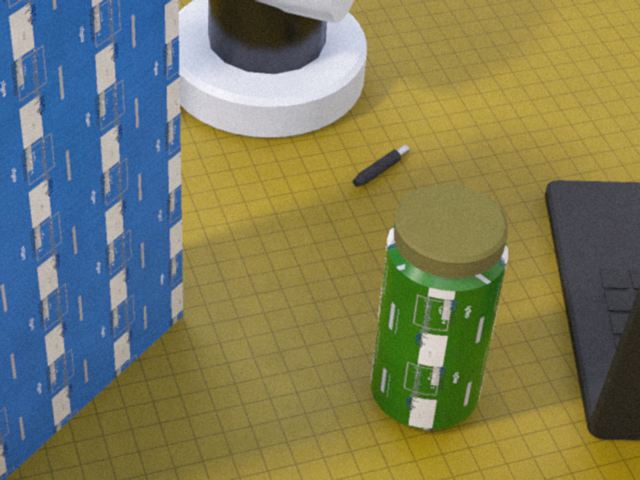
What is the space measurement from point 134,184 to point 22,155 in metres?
0.105

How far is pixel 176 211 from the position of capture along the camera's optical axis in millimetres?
840

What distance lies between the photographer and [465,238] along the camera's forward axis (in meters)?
0.767

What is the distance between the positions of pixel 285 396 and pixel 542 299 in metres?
0.180

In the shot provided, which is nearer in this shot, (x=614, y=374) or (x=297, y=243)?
(x=614, y=374)

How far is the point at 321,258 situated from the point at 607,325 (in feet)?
0.598

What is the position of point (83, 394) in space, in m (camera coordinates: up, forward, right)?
(-0.087, 0.845, -0.133)

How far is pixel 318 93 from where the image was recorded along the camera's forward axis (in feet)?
3.322

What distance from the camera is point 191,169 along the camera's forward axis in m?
1.001

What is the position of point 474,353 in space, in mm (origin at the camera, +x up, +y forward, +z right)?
(-61, 812, 84)

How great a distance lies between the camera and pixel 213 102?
3.322ft

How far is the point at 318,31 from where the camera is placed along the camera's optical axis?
3.348ft

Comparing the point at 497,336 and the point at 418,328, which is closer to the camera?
the point at 418,328

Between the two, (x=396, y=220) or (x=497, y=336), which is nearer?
(x=396, y=220)

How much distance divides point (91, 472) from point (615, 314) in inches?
12.88

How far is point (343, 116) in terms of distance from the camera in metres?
1.049

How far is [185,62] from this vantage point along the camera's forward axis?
1026mm
